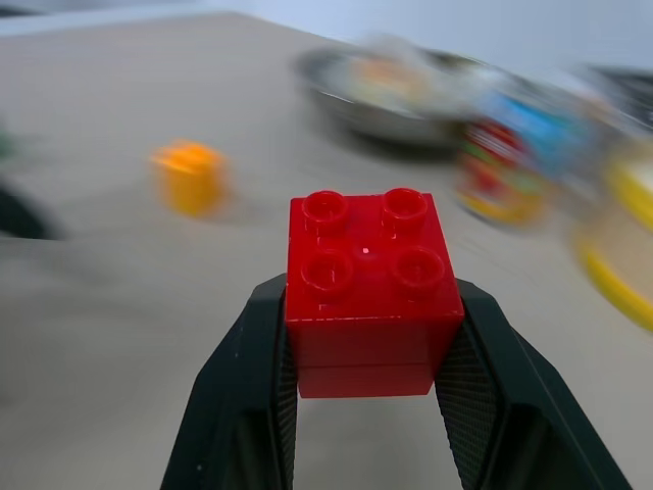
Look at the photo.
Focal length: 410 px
What width must the gripper clear to close on the red cube in m?
Answer:
roughly 0.031 metres
What is the longest measurement of the red cube in m?
Answer:
roughly 0.044 metres
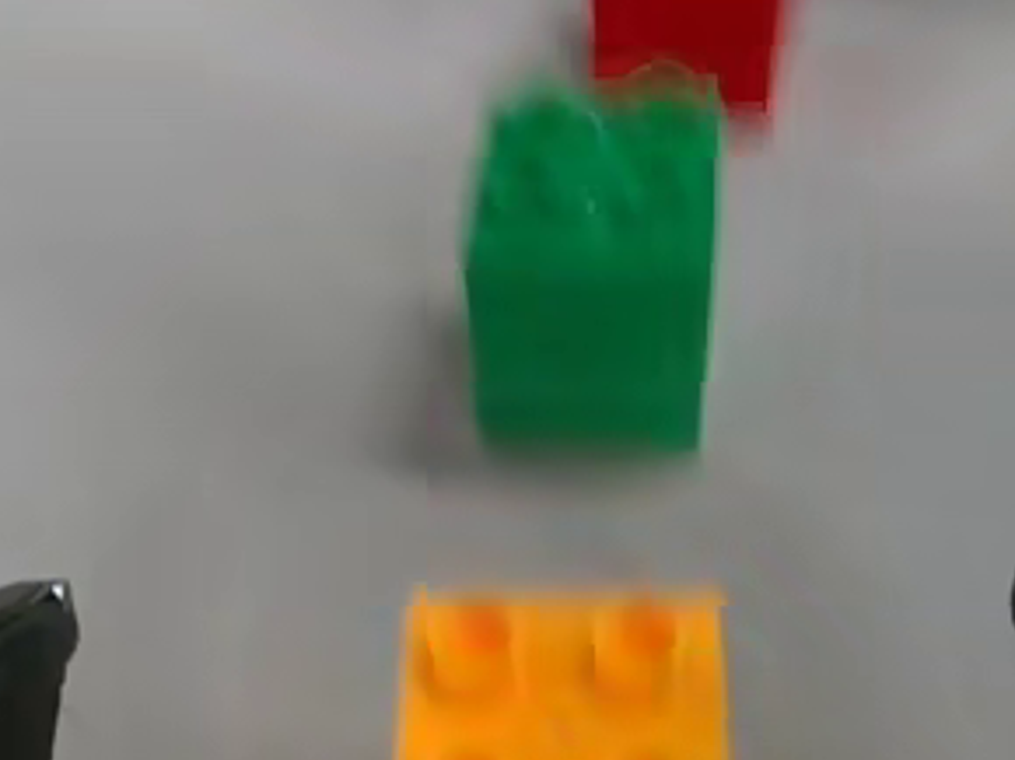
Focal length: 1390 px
What width must the gripper clear to close on the green cube at (x=593, y=190) in m?
Answer:
roughly 0.029 metres
What is the longest measurement of the green cube at (x=593, y=190) in m?
Answer:
roughly 0.044 metres
